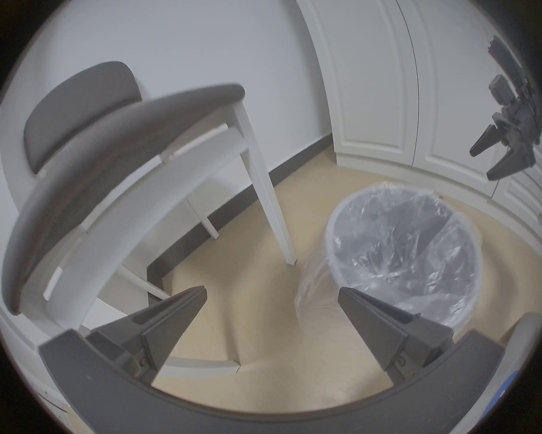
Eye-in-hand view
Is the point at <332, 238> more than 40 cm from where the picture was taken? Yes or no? no
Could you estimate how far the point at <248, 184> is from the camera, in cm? 70.0 cm
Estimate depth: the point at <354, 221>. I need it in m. 0.203 m
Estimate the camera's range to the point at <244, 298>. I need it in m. 0.387 m
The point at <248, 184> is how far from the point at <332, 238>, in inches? 23.1 in
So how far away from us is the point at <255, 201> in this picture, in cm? 75.0 cm
